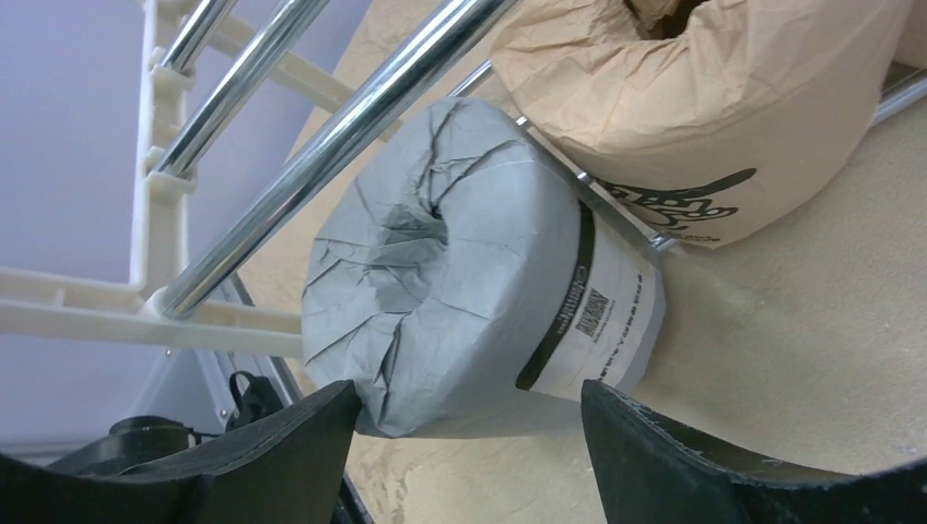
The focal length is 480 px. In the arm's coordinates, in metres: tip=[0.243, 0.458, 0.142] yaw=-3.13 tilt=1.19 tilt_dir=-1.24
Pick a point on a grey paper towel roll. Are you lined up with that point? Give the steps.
Grey paper towel roll: pixel (469, 295)
Going straight down, the gripper lands at: (464, 384)
Offset right in the picture ≈ 0.017 m
Offset up in the picture ≈ 0.021 m
Picture right, in the arm's axes = (cos(yaw), sin(yaw)) = (cos(-3.13), sin(-3.13)) = (-1.000, -0.012)
Picture up, in the arm's axes = (-sin(yaw), cos(yaw)) = (0.012, -1.000)
Move = offset right · picture right + offset up · picture up = 0.017 · (-1.000, -0.012) + 0.021 · (0.012, -1.000) = (-0.017, -0.021) m
Target = tip + move = (0.243, 0.458) + (-0.017, -0.021) = (0.226, 0.437) m
Distance to move = √((-0.017)² + (-0.021)²) = 0.027 m
Lined up (within 0.02 m)? 0.027 ≥ 0.02, so no
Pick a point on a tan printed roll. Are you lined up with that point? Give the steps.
Tan printed roll: pixel (711, 121)
Going straight down, the gripper lands at: (464, 384)
Offset right in the picture ≈ 0.083 m
Offset up in the picture ≈ 0.048 m
Picture right, in the arm's axes = (cos(yaw), sin(yaw)) = (cos(-3.13), sin(-3.13)) = (-1.000, -0.012)
Picture up, in the arm's axes = (-sin(yaw), cos(yaw)) = (0.012, -1.000)
Move = offset right · picture right + offset up · picture up = 0.083 · (-1.000, -0.012) + 0.048 · (0.012, -1.000) = (-0.082, -0.049) m
Target = tip + move = (0.243, 0.458) + (-0.082, -0.049) = (0.161, 0.409) m
Distance to move = √((-0.082)² + (-0.049)²) = 0.096 m
Lined up (within 0.02 m)? 0.096 ≥ 0.02, so no
